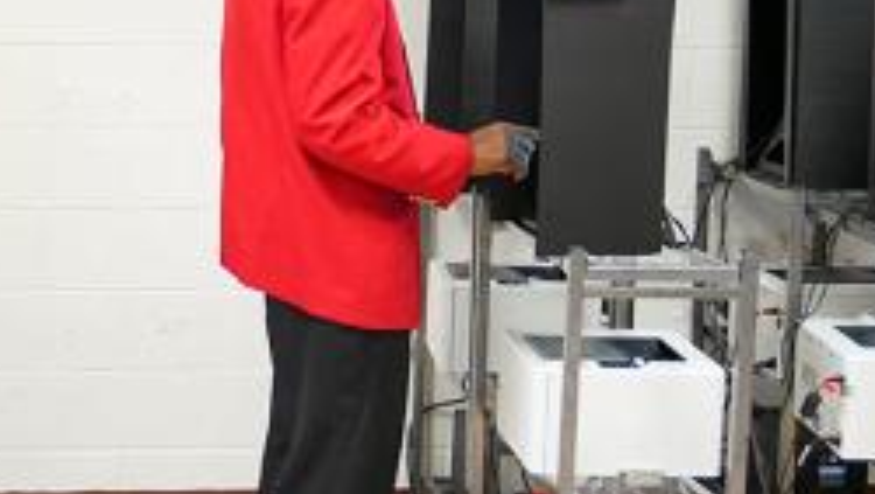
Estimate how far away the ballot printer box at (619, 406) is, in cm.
328.9
